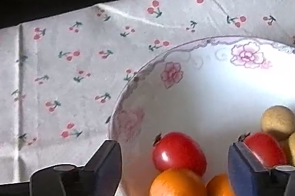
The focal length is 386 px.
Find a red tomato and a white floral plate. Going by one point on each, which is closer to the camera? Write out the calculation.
Red tomato: pixel (180, 153), depth ≈ 23.0 cm
White floral plate: pixel (209, 85), depth ≈ 29.9 cm
Depths: 23.0 < 29.9
Closer to the camera: red tomato
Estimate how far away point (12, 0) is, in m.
0.408
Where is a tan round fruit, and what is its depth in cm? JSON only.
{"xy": [279, 122], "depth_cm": 25.7}
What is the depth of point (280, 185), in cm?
10.4
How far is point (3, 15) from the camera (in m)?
0.396
